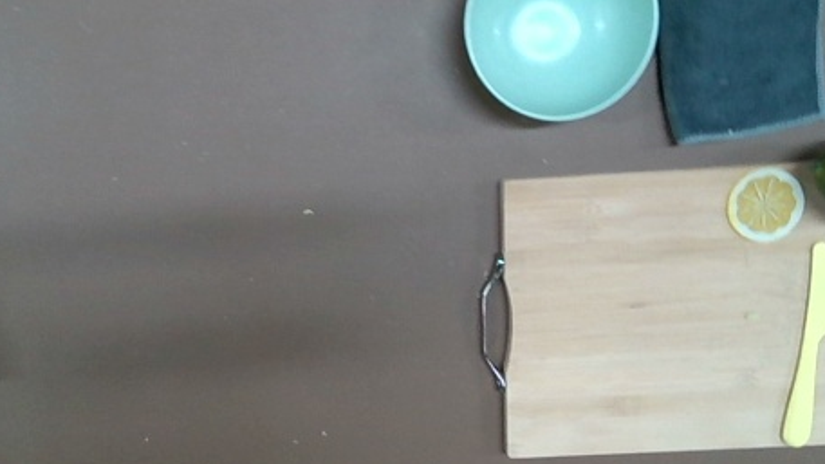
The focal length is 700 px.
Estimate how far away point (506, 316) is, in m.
0.576
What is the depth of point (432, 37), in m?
0.535
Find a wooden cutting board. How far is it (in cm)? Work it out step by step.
Pixel: (656, 322)
Edges: (708, 171), (717, 449)
Size in the image = √((717 - 708)² + (449 - 171)²) = 278 px
Actual size ≈ 23.6 cm
Distance = focal length × actual size / size in the image = 700 × 23.6 / 278 = 59.4 cm
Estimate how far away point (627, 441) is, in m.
0.590
